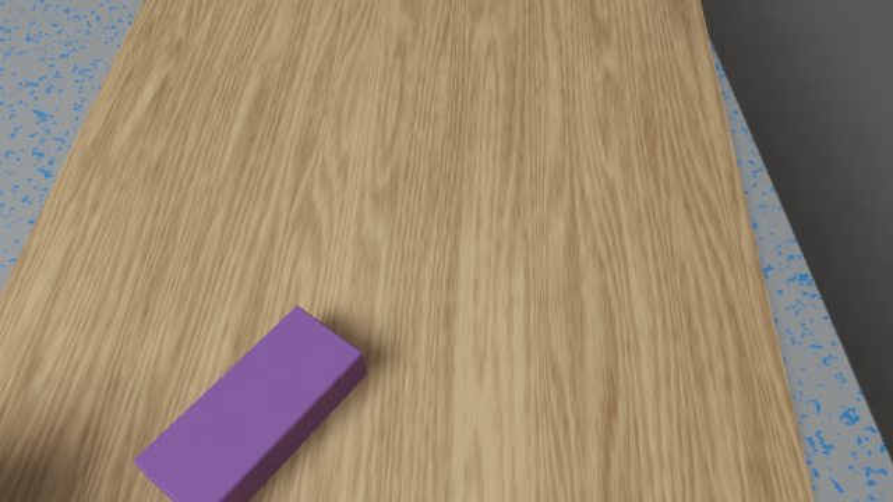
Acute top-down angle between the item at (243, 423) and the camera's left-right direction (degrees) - 52°
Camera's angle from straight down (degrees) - 37°
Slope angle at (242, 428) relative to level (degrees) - 0°
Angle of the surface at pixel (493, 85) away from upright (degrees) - 90°
